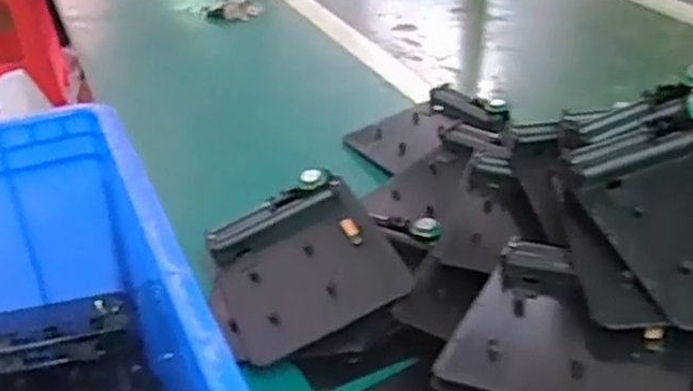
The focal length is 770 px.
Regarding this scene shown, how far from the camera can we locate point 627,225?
0.418 meters

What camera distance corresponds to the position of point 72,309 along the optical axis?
758 millimetres

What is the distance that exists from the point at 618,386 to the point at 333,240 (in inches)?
8.85

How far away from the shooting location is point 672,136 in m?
0.442

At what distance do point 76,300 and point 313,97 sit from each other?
2.696ft

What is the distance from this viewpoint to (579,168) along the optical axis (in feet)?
1.442

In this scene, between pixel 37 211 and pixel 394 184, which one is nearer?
pixel 394 184

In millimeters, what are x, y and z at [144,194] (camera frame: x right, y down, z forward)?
(-145, 0, 548)

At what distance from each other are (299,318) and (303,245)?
0.061 meters

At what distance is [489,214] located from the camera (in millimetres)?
530

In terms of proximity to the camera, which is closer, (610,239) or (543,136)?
(610,239)

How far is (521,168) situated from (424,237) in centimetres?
8.5

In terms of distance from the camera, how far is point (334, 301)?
1.609ft

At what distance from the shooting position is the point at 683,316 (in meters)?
0.373

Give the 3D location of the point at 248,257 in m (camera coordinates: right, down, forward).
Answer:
(-0.069, 0.043, 0.537)

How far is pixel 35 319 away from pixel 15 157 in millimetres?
170

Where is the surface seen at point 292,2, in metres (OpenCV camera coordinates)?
(-0.077, -0.272, 1.089)

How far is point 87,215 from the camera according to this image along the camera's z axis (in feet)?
2.423

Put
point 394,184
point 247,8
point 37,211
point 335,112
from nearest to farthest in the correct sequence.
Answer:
point 394,184
point 37,211
point 247,8
point 335,112

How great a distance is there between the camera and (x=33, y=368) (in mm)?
667

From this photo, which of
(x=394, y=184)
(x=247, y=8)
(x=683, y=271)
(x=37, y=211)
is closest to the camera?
(x=683, y=271)

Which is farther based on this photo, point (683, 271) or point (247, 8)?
point (247, 8)

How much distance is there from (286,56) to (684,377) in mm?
1261
